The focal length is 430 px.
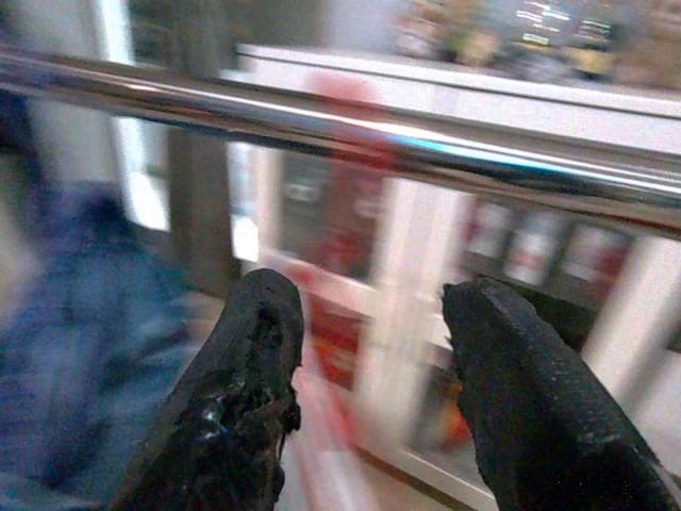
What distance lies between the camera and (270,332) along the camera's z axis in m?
0.078

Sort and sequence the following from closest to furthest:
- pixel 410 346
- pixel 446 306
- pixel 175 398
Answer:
pixel 175 398
pixel 446 306
pixel 410 346

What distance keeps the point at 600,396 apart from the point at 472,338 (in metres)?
0.028

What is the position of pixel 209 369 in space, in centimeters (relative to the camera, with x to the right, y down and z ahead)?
(-2.0, 1.8, 6.7)

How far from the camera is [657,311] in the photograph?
58.0cm

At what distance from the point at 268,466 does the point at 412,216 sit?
662 millimetres

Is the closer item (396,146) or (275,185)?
(396,146)

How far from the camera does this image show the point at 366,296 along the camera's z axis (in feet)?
2.720

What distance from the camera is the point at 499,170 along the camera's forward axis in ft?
0.414

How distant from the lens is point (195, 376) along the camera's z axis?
67mm

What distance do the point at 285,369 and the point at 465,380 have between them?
1.46 inches

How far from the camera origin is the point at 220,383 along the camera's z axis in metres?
0.064

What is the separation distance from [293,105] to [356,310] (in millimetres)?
730

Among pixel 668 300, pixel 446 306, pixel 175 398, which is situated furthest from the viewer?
pixel 668 300

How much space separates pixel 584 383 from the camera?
0.063 m

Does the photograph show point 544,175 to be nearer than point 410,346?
Yes

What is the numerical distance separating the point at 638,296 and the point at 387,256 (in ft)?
1.233

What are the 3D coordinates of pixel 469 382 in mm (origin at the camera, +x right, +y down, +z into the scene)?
(26, 26, 85)

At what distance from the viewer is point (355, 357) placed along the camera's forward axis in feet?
2.966

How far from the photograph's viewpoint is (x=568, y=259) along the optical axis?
0.654 m

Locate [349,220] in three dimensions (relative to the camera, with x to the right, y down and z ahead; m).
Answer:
(0.024, -0.064, 0.876)

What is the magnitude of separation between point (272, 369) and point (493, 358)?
0.040m

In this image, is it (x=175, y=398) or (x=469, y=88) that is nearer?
(x=175, y=398)
